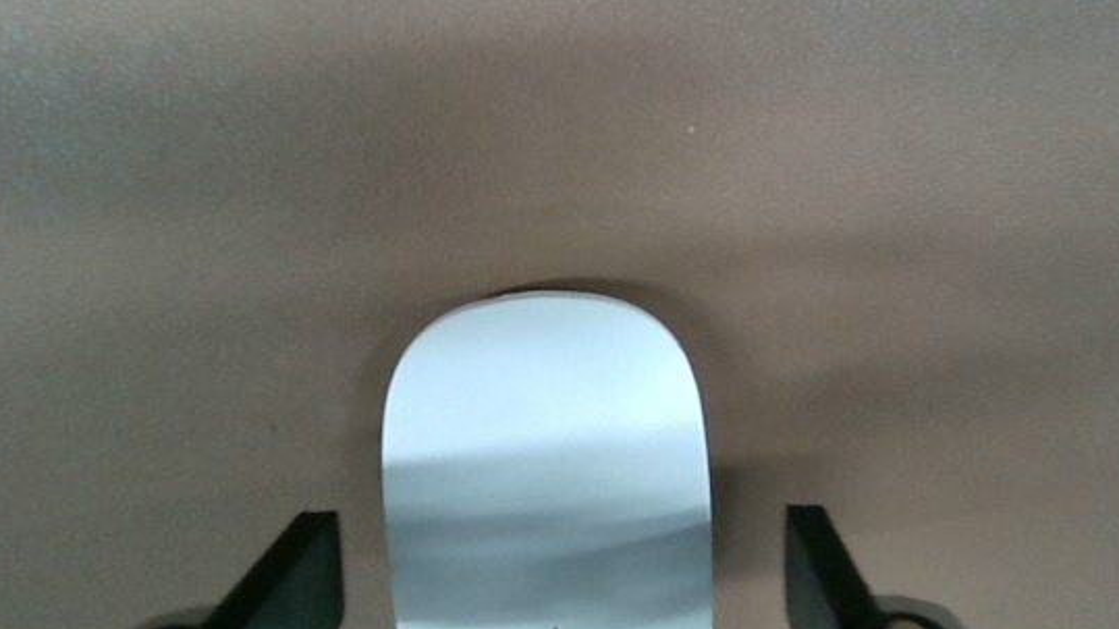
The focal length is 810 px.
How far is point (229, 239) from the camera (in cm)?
14.3
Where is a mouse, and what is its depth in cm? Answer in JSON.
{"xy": [542, 453], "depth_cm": 14.2}
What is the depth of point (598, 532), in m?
0.14
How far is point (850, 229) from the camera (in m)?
0.15
